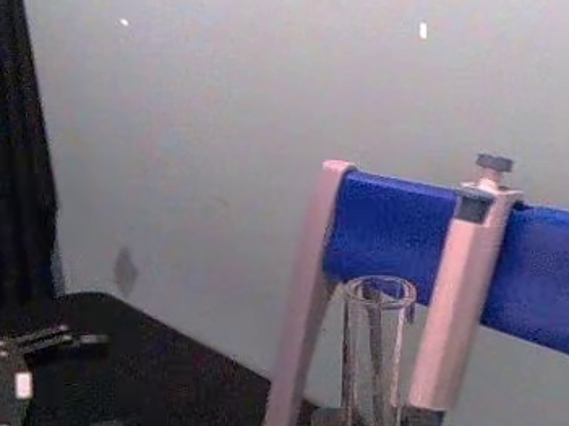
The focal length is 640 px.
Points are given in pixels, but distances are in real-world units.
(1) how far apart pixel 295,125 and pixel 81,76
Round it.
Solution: Roughly 41 cm
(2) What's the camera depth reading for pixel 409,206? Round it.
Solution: Roughly 38 cm
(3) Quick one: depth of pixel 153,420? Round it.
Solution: Roughly 62 cm
